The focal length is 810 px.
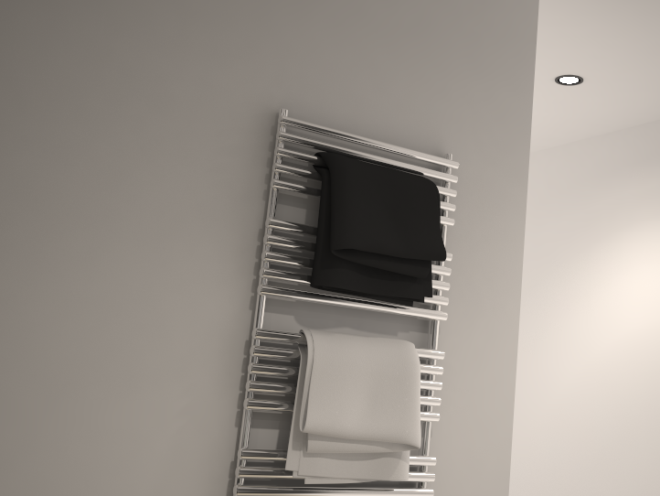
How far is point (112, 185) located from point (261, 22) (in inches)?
19.3

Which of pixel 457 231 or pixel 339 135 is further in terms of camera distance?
pixel 457 231

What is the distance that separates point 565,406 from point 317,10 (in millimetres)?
2412

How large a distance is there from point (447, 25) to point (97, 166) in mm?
945

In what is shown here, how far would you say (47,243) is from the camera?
150 cm

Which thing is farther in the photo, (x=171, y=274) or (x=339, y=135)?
(x=339, y=135)

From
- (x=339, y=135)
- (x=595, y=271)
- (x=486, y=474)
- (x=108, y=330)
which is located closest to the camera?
(x=108, y=330)

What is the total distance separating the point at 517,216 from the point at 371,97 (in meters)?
0.50

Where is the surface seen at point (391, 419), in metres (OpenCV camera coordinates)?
(0.13, 0.36, 1.70)

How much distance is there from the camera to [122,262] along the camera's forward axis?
156cm

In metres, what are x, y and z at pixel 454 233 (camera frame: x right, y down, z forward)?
(0.30, -0.03, 1.95)

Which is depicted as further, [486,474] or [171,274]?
[486,474]

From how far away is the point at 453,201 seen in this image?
1959 millimetres

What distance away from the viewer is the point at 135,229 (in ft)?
5.19

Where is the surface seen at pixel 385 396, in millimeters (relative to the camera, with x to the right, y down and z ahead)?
(116, 311, 1709)

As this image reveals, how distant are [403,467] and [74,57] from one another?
3.50 feet

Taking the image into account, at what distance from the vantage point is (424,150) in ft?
6.33

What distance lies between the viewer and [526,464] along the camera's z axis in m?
3.75

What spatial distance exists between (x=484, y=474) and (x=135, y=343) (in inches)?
35.4

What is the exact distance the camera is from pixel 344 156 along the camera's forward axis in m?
1.72

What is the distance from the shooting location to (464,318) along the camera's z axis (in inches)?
76.6

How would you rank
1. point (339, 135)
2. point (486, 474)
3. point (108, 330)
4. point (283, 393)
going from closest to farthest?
point (108, 330)
point (283, 393)
point (339, 135)
point (486, 474)

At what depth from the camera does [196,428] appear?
1610 millimetres
